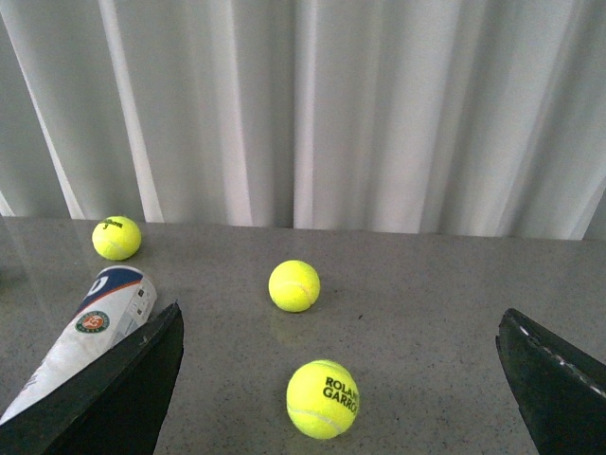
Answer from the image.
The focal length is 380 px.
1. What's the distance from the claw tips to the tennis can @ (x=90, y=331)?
About 36.0 centimetres
